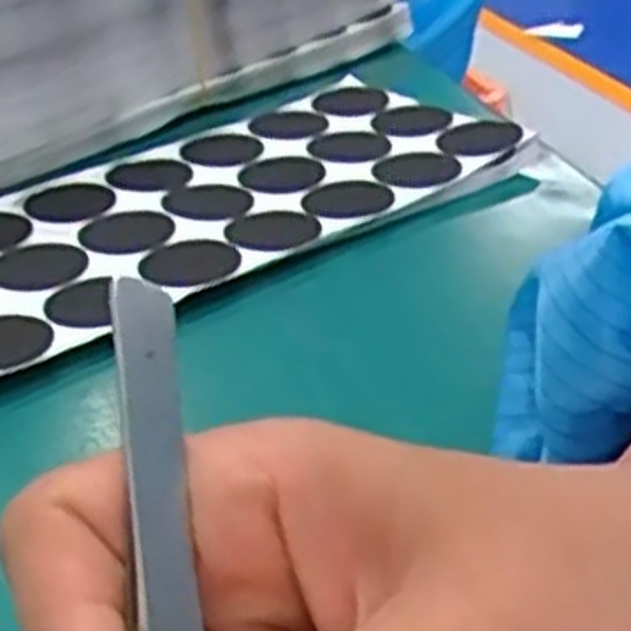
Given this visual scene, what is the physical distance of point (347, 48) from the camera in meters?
0.622

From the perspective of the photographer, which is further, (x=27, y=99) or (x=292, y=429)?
(x=27, y=99)

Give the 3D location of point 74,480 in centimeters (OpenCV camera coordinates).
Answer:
(-3.3, 2.2, 15.9)

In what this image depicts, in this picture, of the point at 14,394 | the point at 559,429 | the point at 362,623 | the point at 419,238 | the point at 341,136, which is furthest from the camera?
the point at 341,136

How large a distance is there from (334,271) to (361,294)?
16 mm

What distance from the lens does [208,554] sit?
160mm

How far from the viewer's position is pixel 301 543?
0.528 feet

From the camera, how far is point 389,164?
48.2 cm

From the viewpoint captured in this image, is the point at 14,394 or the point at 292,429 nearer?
the point at 292,429

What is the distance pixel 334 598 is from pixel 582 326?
4.16 inches

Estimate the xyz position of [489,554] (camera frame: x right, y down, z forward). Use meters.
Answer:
(0.023, 0.032, 0.156)

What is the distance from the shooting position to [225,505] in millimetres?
162

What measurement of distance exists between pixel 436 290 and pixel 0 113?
18.6 centimetres

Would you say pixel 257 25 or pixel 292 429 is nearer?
pixel 292 429

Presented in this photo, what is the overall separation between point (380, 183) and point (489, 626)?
0.332 metres

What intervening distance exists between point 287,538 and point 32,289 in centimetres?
25.0

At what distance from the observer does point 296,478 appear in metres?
0.163

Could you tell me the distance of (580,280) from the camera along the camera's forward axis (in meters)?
0.242

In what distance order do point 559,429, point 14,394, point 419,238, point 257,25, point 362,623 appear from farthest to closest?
1. point 257,25
2. point 419,238
3. point 14,394
4. point 559,429
5. point 362,623

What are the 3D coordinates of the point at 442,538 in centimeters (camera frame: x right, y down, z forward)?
(1.7, 3.0, 15.8)

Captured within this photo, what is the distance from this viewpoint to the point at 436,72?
1039 mm

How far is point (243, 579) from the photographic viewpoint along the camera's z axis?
16.1 centimetres

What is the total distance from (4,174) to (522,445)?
27.7 centimetres
